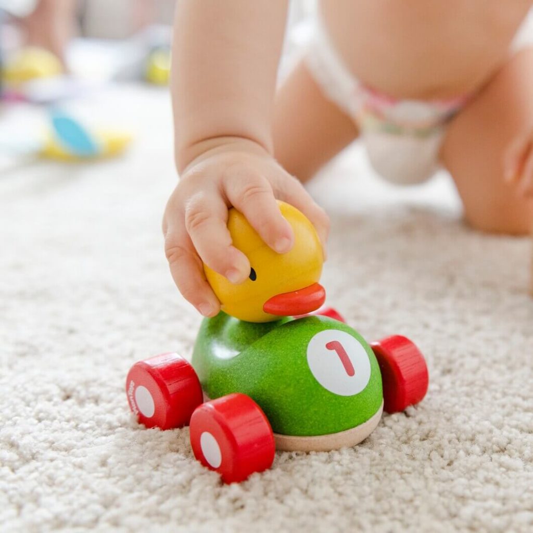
the wooden toy car at 275,367 physical width - 0.09 m
the green car body depth estimate - 0.35 m
